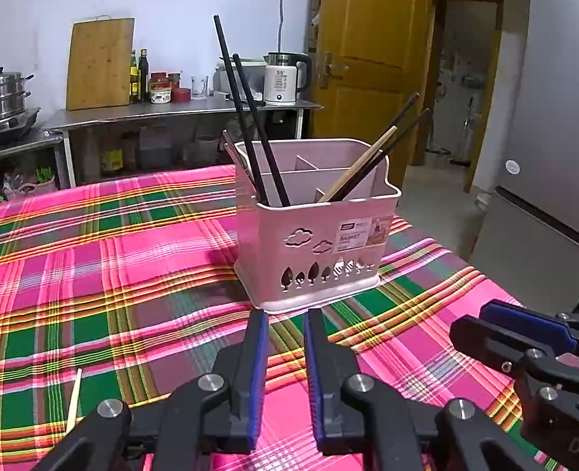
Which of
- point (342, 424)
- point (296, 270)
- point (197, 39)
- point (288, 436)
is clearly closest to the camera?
point (342, 424)

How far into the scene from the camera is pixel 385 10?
1.450 metres

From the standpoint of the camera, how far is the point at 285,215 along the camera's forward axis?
26.4 cm

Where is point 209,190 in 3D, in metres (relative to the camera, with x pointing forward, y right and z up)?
(0.560, -0.140, 0.078)

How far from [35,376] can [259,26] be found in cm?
184.7

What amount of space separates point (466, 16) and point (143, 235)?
3.737 m

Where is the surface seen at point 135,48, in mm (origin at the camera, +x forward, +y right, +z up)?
(1294, -756, 918)

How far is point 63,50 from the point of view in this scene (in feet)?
3.646

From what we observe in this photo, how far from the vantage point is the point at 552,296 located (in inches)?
34.02

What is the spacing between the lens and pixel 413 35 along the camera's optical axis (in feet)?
5.342

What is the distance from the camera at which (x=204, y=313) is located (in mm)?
299

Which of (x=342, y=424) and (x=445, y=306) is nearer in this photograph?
(x=342, y=424)

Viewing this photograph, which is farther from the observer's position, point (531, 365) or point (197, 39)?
point (197, 39)

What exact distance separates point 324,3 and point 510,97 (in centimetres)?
199.9

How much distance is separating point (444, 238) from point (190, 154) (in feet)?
5.324

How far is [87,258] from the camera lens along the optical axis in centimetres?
35.1

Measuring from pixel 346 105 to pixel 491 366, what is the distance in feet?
5.584

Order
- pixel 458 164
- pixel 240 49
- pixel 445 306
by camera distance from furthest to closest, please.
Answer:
pixel 458 164, pixel 240 49, pixel 445 306

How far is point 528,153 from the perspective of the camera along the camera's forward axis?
2.868 ft

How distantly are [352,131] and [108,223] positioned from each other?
1550 millimetres

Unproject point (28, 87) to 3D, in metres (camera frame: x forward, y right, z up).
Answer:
(1.092, -1.264, 0.712)

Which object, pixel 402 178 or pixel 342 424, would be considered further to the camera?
pixel 402 178

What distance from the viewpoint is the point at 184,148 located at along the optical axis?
5.144 ft
